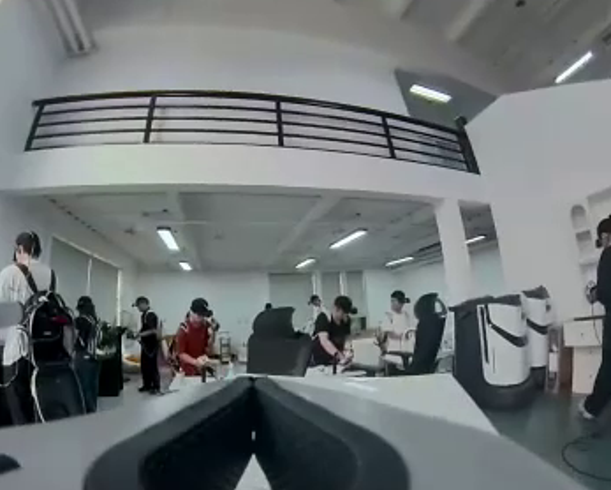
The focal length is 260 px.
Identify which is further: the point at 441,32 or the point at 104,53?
the point at 441,32

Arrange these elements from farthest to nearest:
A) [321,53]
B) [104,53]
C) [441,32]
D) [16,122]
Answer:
[441,32] > [321,53] > [104,53] > [16,122]

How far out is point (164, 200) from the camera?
3.19 metres

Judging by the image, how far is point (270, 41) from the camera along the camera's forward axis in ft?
11.25

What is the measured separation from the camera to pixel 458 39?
15.311 feet

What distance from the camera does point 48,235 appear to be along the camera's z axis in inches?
102.66

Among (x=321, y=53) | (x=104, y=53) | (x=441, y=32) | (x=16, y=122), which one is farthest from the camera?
(x=441, y=32)

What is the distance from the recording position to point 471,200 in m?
3.58

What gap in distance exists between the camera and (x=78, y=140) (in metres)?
2.28

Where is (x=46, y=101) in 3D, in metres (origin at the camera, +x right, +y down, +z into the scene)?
(-3.112, -1.849, 2.079)

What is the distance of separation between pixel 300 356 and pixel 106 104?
350.6 centimetres

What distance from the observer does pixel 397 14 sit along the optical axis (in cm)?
427.7

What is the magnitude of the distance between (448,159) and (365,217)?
1.65 m

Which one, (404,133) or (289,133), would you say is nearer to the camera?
(289,133)

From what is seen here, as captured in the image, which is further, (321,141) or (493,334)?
(321,141)

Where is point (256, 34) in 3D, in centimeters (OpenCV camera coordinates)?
(-60.2, -312.2, 327.7)

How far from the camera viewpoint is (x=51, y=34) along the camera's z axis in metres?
1.99

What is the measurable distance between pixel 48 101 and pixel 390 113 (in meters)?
4.67

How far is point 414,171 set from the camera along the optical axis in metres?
3.32

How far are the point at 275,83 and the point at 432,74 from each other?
10.380 feet

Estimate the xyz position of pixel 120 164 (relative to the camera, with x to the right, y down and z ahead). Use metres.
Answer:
(-1.885, -0.855, 2.260)

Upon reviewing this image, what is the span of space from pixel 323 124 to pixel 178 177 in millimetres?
2017

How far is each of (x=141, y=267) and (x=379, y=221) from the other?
17.405ft
